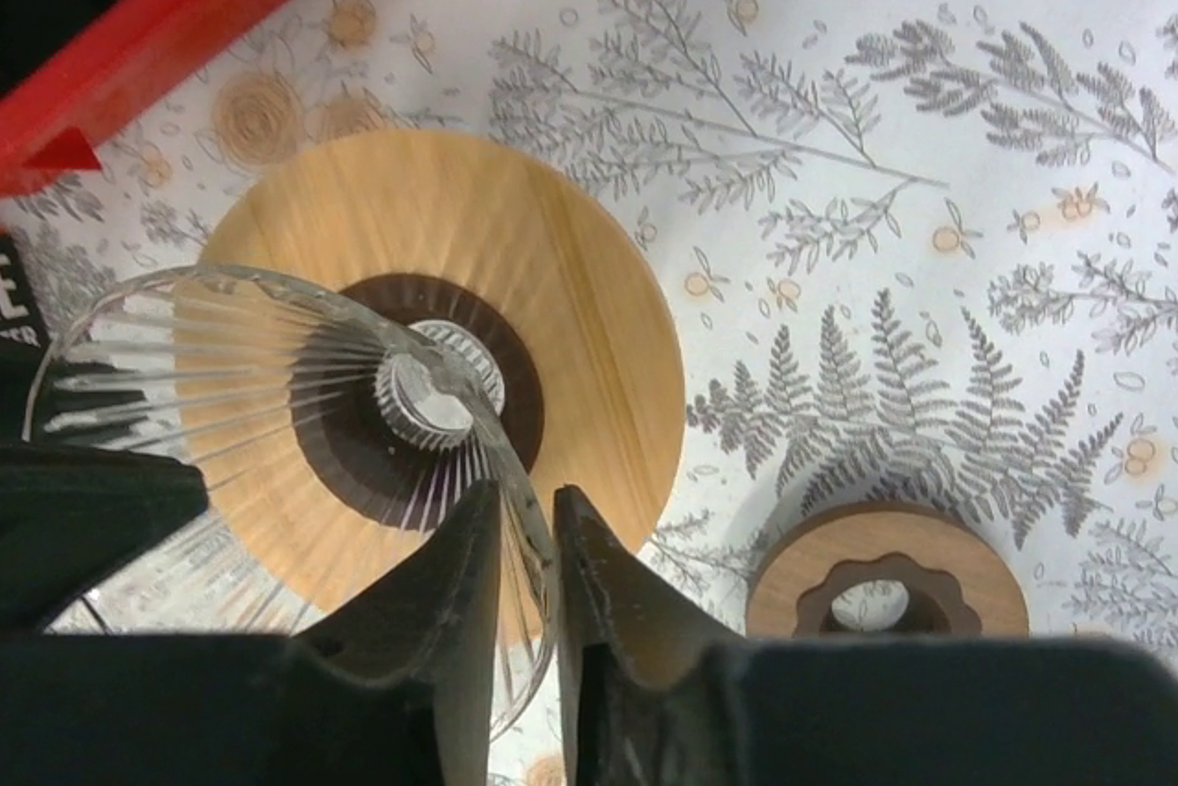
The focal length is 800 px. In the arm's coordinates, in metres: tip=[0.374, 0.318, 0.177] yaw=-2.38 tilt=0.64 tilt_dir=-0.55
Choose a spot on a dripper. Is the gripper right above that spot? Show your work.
Dripper: at (278, 407)
Spot straight below the gripper: (550, 453)
Error right in the picture ≈ -0.062 m
Error up in the picture ≈ 0.008 m
Picture right, in the arm's axes = (cos(yaw), sin(yaw)) = (cos(-2.38), sin(-2.38)) = (-0.724, -0.690)
Picture up, in the arm's axes = (-sin(yaw), cos(yaw)) = (0.690, -0.724)
Move = error right × picture right + error up × picture up = -0.062 × (-0.724, -0.690) + 0.008 × (0.690, -0.724) = (0.050, 0.037) m
Target = tip + move = (0.374, 0.318) + (0.050, 0.037) = (0.424, 0.355) m
Distance to move = √(0.050² + 0.037²) = 0.062 m
Lined up (within 0.02 m)? 0.062 ≥ 0.02, so no
